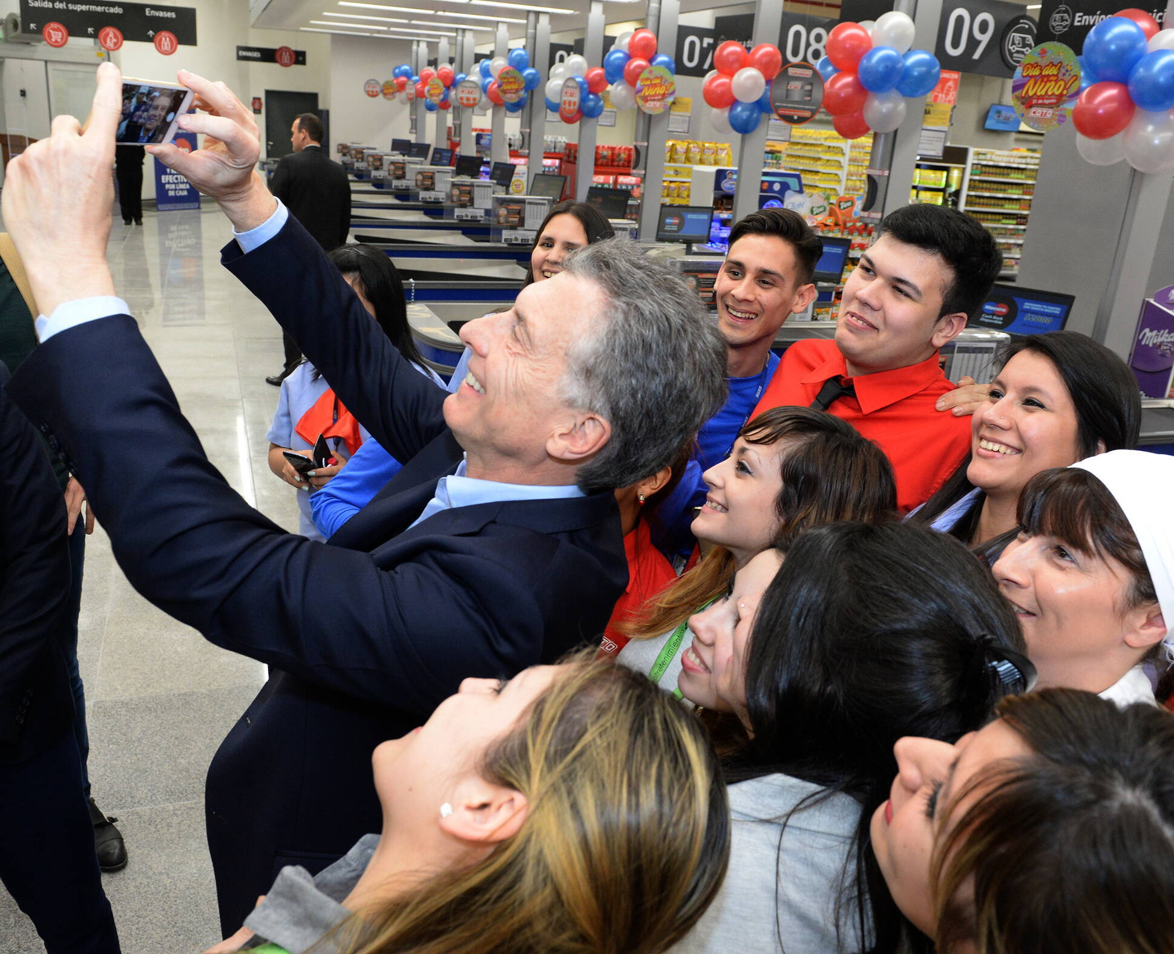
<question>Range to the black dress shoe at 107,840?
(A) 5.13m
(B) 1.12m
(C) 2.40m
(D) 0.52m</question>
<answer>(C) 2.40m</answer>
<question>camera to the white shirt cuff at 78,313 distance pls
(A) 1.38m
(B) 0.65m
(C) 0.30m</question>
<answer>(A) 1.38m</answer>
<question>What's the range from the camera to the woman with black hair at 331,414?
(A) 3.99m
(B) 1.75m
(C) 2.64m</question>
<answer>(C) 2.64m</answer>
